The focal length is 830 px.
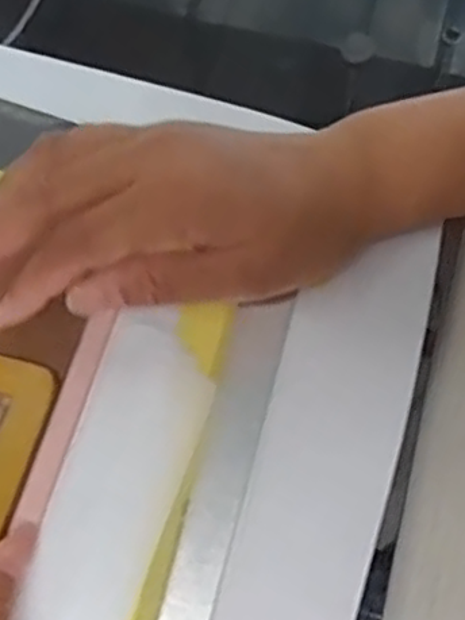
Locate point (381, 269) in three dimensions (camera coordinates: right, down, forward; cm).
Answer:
(6.6, -1.8, 36.3)

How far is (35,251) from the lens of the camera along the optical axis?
310 millimetres

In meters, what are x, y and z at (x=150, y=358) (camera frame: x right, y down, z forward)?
(-0.033, 0.019, 0.357)

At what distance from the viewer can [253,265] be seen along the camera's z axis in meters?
0.313

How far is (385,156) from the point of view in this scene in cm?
32.6

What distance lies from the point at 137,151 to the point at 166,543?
0.496ft

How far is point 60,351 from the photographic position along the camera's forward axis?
1.192 ft

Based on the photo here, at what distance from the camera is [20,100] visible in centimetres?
40.8

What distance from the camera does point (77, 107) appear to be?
40.6 centimetres

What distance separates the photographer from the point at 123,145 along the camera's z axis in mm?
312

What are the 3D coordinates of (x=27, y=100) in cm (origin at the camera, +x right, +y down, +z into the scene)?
(-9.8, -10.2, 40.8)

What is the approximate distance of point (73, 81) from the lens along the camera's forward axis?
0.406m

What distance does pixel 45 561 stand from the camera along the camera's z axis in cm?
33.6
